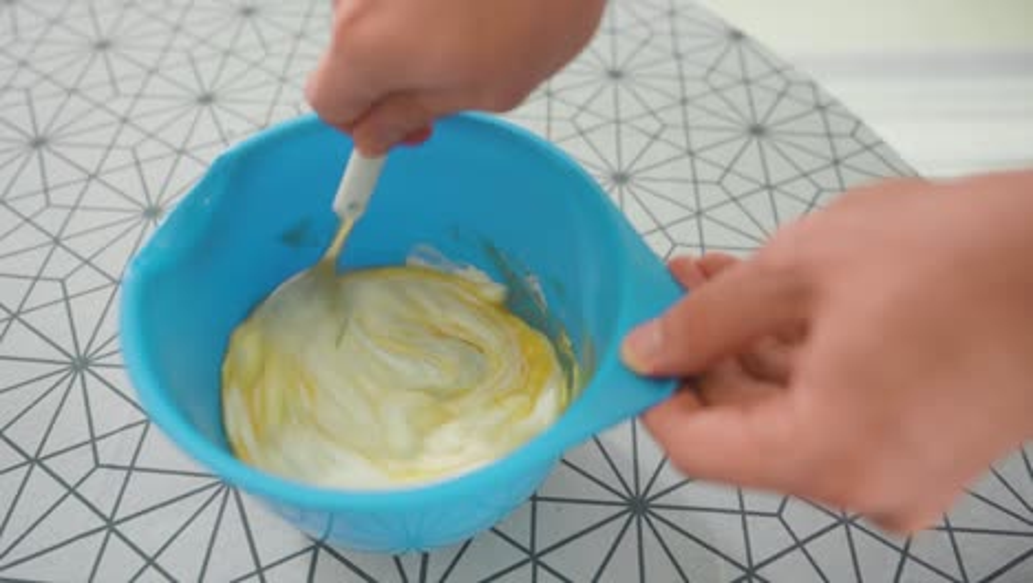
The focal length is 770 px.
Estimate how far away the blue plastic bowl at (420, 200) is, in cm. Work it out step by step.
Endpoints: (120, 294), (681, 294)
Physical span ≈ 32.7 cm
Span in pixels = 681 - 120 = 561 px
Distance = focal length × physical span / span in pixels = 770 × 32.7 / 561 = 44.9 cm
